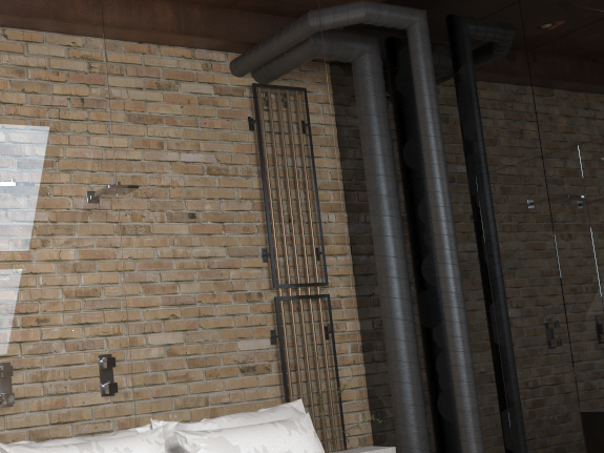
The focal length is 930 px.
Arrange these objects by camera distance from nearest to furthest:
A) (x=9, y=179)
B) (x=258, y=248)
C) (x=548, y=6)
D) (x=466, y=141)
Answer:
(x=9, y=179), (x=258, y=248), (x=548, y=6), (x=466, y=141)

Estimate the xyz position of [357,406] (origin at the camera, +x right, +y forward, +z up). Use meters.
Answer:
(0.31, 5.19, -0.99)

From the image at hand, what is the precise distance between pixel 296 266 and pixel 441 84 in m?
1.69

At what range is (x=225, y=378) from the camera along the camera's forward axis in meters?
4.73

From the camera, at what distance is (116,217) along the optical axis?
453cm

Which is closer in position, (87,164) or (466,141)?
(87,164)

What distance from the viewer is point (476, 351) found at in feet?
18.9

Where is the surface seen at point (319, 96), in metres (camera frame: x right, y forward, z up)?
(0.10, 5.43, 0.75)

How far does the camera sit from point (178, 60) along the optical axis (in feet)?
16.1

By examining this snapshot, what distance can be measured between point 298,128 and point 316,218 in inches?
20.4

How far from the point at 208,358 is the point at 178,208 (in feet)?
2.56

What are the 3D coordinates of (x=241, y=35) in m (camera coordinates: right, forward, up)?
(-0.34, 5.18, 1.06)

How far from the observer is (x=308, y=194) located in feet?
17.2

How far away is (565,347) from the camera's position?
17.2 feet

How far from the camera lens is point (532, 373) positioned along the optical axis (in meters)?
5.43

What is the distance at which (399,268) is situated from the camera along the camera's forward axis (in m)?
6.04

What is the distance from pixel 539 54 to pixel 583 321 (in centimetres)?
151

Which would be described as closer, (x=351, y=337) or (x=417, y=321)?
(x=351, y=337)

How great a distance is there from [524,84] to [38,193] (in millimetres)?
2844

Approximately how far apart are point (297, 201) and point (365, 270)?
1.55 m

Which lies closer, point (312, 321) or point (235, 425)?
point (235, 425)

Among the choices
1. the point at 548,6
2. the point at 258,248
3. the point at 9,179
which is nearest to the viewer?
the point at 9,179

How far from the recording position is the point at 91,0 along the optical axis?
467cm
